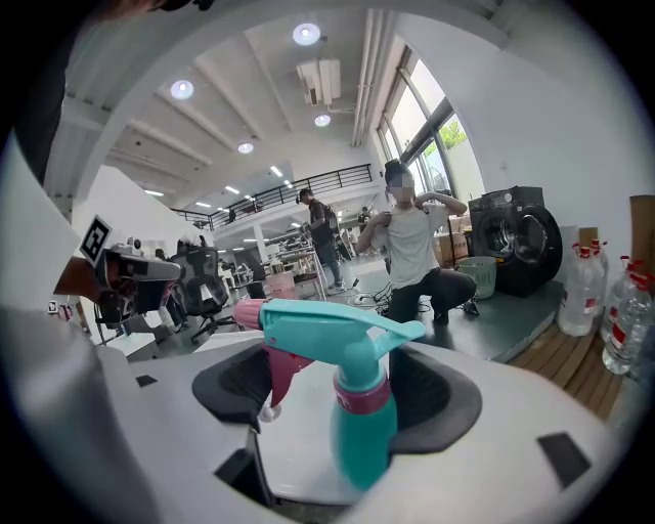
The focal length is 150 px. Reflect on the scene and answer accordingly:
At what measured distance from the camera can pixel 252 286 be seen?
0.391 meters

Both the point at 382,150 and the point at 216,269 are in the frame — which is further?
the point at 382,150

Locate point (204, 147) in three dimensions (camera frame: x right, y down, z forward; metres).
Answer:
(-5.332, -4.837, 4.487)

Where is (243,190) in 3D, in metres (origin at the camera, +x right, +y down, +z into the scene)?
(-4.239, -3.473, 6.457)

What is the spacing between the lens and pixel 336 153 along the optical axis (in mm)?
5996

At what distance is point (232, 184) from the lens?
615.5 cm

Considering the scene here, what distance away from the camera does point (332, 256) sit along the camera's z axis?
7.303 ft

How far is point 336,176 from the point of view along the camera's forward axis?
6.192 m

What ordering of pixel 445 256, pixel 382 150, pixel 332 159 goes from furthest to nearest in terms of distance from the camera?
pixel 332 159 > pixel 382 150 > pixel 445 256

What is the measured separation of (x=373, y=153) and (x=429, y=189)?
340.2 centimetres

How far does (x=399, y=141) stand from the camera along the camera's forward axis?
3.739 meters

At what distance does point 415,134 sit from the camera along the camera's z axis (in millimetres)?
2909

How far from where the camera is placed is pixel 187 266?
129.3 cm

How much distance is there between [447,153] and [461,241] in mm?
1855

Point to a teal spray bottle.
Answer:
(363, 431)

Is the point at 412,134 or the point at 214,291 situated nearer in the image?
the point at 214,291

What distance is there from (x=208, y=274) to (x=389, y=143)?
6.275 m

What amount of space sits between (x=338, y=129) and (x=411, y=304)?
7.630 m
